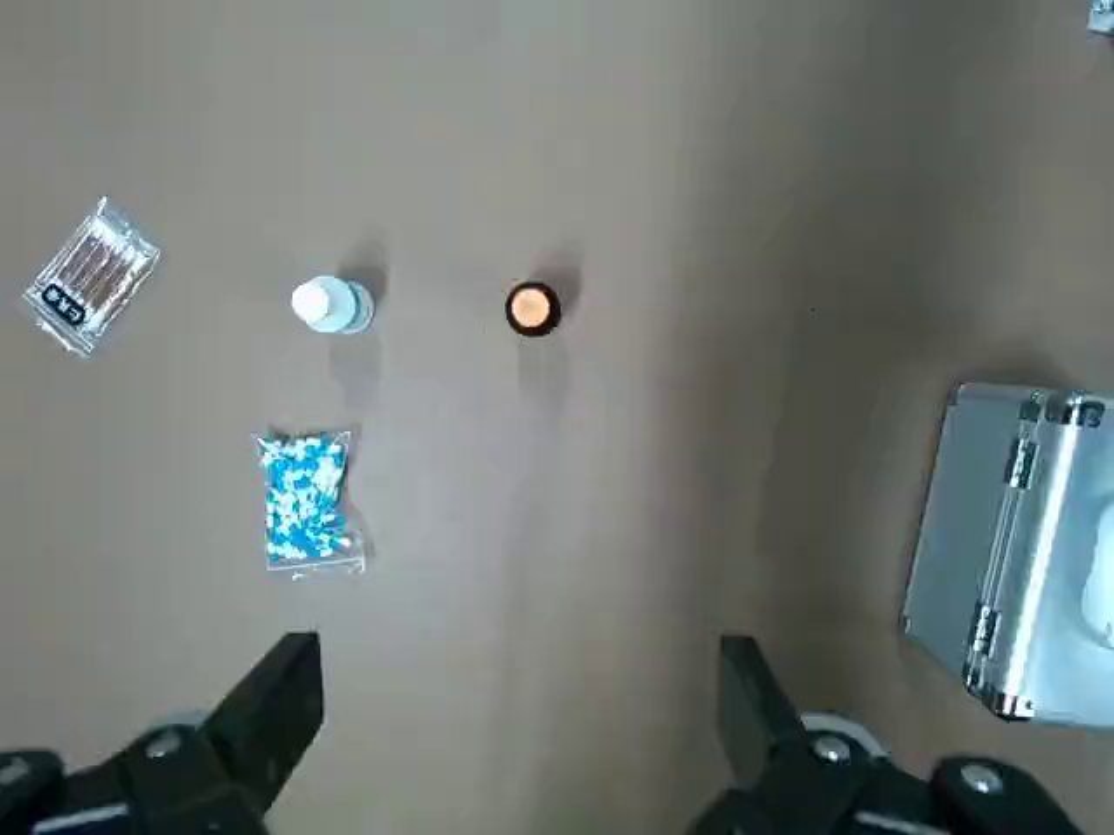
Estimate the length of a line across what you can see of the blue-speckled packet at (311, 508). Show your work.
True size ≈ 13.0 cm
Edges: (306, 434), (317, 570)
Size in the image = √((317 - 306)² + (570 - 434)²) = 136 px
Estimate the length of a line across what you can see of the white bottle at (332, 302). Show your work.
True size ≈ 4.6 cm
Edges: (332, 275), (332, 333)
Size in the image = 333 - 275 = 58 px
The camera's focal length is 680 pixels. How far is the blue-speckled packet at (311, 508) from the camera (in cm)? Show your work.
Depth = focal length · true size / size in the image = 680 · 13.0 / 136 = 65.0 cm
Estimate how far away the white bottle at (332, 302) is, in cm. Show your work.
Depth = focal length · true size / size in the image = 680 · 4.6 / 58 = 53.9 cm
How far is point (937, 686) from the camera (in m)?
0.652
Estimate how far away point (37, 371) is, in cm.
62.3
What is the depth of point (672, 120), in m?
0.592
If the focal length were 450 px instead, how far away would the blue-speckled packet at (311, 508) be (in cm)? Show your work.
Depth = focal length · true size / size in the image = 450 · 13.0 / 136 = 43.0 cm
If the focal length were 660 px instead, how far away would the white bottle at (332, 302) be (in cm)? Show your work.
Depth = focal length · true size / size in the image = 660 · 4.6 / 58 = 52.3 cm
